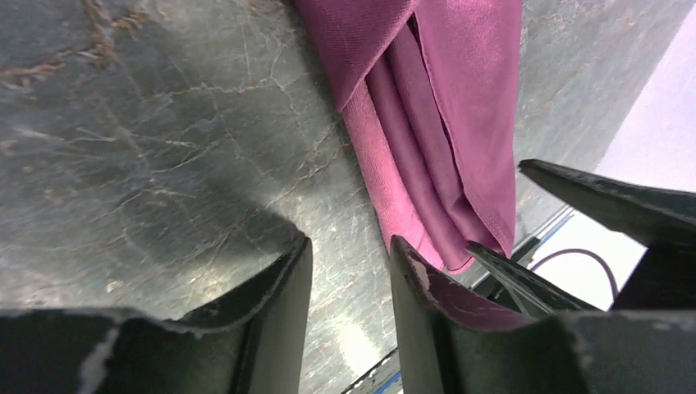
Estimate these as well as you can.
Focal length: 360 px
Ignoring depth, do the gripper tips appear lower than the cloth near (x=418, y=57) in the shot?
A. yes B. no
A.

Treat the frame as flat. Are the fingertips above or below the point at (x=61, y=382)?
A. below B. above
B.

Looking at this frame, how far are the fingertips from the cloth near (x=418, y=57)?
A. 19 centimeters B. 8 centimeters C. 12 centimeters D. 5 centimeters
B.

